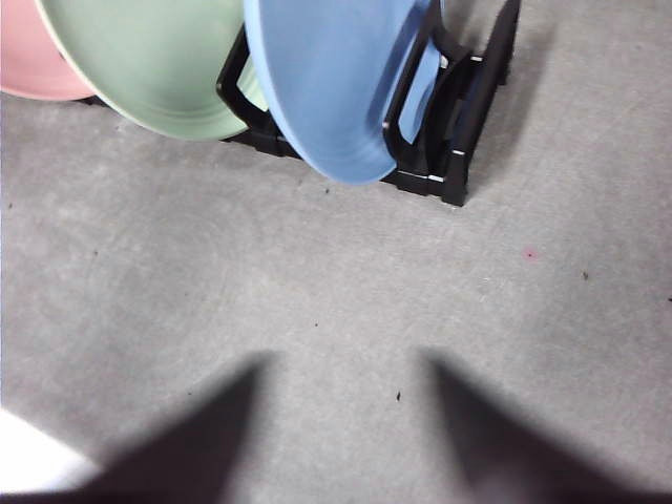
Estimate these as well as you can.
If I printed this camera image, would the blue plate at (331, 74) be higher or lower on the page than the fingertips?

higher

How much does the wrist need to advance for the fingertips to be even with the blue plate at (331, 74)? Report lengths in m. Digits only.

0.203

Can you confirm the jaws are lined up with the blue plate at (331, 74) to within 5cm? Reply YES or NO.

NO

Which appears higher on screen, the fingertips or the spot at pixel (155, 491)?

the fingertips

